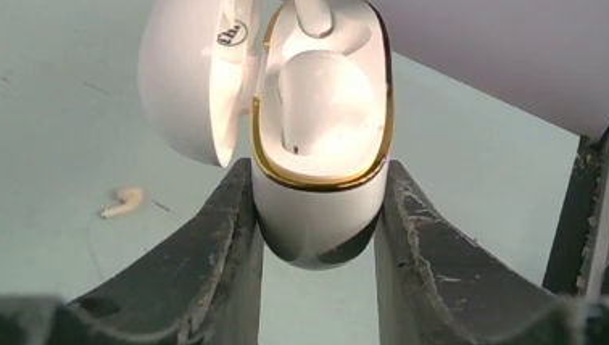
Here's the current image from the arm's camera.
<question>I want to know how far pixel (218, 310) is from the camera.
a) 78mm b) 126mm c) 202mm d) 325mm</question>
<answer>a)</answer>
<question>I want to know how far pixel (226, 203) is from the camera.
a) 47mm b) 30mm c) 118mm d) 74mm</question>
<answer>c)</answer>
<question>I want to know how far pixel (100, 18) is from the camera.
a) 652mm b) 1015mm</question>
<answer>a)</answer>
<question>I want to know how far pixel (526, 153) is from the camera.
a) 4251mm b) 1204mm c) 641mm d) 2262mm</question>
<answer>c)</answer>
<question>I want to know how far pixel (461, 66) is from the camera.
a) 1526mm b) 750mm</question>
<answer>b)</answer>
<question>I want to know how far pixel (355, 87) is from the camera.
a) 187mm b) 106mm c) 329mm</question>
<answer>b)</answer>
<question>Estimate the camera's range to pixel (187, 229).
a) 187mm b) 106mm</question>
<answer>b)</answer>
